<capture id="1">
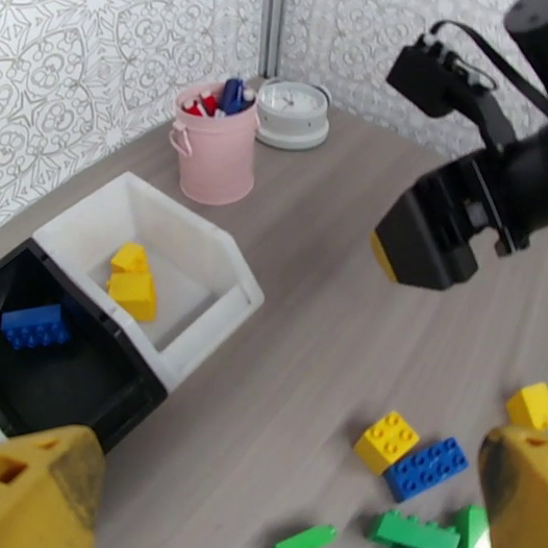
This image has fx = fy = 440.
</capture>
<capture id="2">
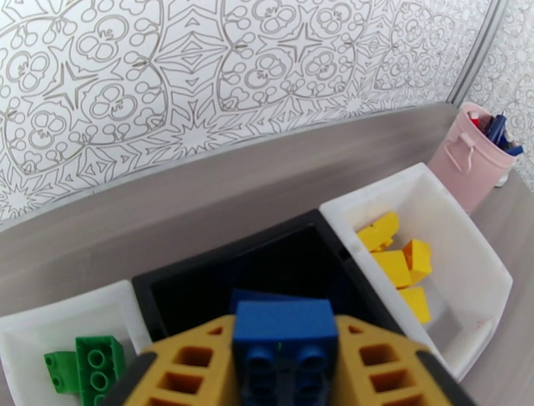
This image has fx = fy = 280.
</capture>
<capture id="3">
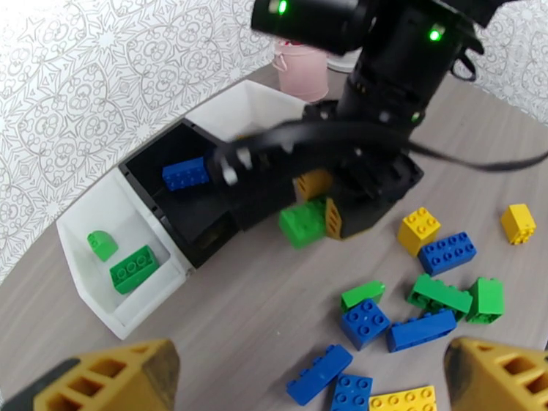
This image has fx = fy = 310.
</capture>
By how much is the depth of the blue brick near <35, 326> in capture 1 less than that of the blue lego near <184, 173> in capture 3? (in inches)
2.7
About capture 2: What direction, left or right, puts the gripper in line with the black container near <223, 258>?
left
